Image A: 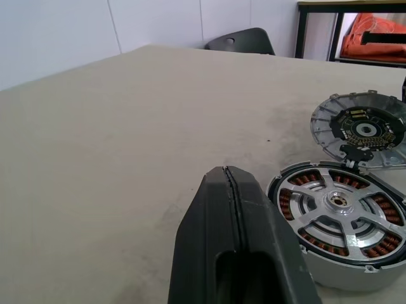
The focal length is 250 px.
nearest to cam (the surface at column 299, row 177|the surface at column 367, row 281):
the surface at column 367, row 281
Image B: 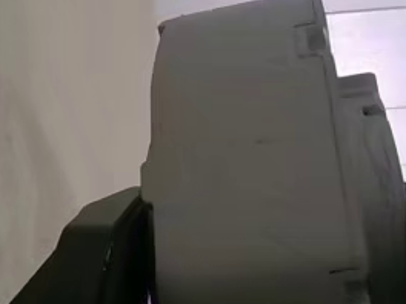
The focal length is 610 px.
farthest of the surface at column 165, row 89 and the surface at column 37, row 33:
the surface at column 37, row 33
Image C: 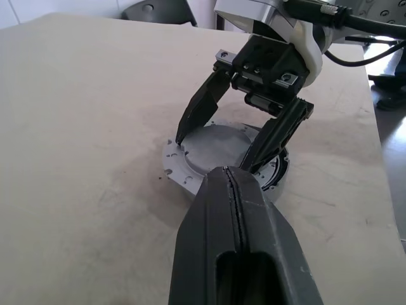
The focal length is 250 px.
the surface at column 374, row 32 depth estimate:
12.9 centimetres
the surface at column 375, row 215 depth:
18.7 centimetres
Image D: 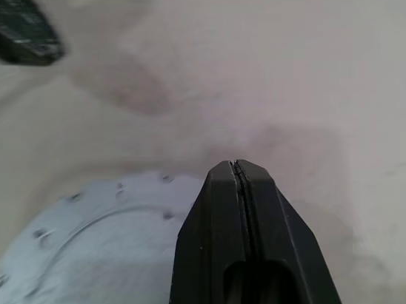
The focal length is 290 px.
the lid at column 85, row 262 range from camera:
9.5 centimetres
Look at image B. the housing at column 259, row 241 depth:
7.8 centimetres
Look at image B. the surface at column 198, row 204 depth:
8.3 centimetres
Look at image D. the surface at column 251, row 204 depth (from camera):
7.0 centimetres
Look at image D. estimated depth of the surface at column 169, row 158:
15.1 centimetres
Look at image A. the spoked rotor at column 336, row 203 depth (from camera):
15.9 centimetres
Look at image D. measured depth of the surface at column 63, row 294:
9.1 centimetres
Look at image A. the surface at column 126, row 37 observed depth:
74.1 centimetres
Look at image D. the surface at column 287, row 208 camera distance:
7.2 centimetres
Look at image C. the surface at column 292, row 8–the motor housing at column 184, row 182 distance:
13.0 centimetres
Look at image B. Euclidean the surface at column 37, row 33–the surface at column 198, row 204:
16.7 centimetres
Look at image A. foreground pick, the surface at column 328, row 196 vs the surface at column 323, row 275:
the surface at column 323, row 275
